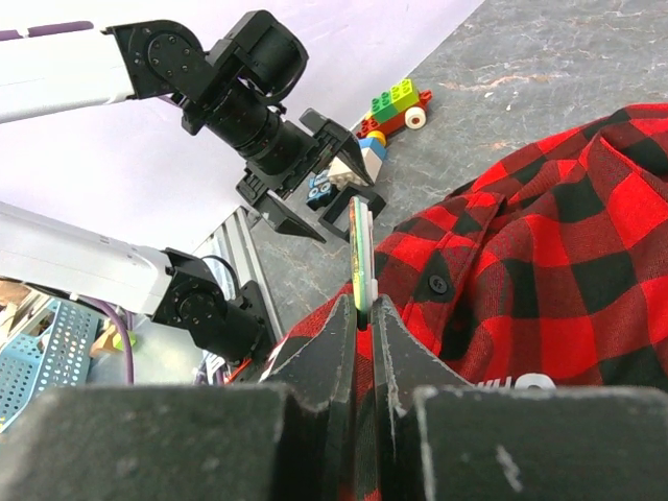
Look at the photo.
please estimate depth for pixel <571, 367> 0.27 meters from the camera.
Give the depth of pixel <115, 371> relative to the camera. The camera is 0.79 meters from pixel <115, 371>.
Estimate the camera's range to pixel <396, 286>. It's about 0.24 meters away.
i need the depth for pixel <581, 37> Close to 0.49 meters.
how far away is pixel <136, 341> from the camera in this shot It's about 0.80 meters away.
